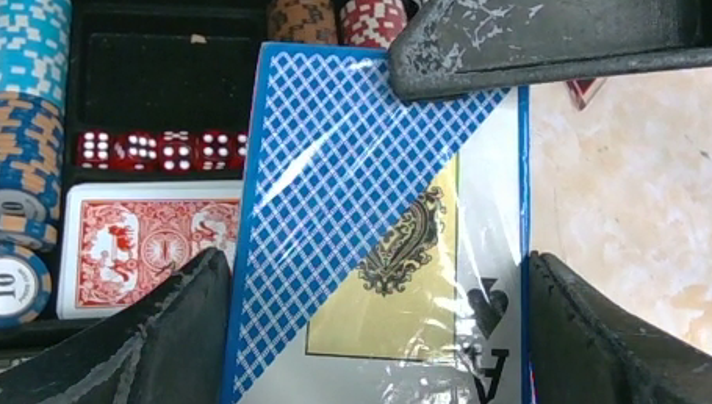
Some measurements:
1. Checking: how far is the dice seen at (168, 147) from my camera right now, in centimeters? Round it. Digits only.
35
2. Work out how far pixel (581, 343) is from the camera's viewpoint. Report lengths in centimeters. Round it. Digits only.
10
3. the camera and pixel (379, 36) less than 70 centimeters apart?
yes
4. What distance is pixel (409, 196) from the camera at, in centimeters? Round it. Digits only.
15
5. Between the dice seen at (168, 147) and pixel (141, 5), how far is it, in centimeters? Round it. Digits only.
9
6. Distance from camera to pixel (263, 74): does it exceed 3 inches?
yes
